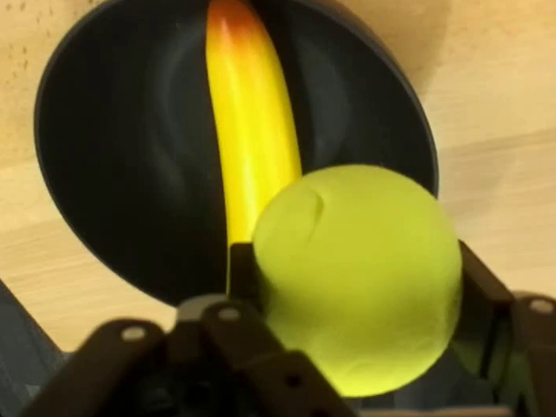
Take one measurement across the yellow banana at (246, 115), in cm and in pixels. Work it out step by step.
True size ≈ 3.3 cm
Endpoints: (215, 120), (292, 110)
Size in pixels = √((292 − 215)² + (120 − 110)²) = 78 px
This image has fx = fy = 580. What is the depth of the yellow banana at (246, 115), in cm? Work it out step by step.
Depth = focal length × true size ÷ size in pixels = 580 × 3.3 ÷ 78 = 24.5 cm
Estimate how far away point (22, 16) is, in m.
0.289
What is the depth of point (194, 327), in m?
0.122
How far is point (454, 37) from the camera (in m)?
0.252
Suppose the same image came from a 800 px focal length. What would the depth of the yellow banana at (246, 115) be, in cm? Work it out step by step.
Depth = focal length × true size ÷ size in pixels = 800 × 3.3 ÷ 78 = 33.8 cm
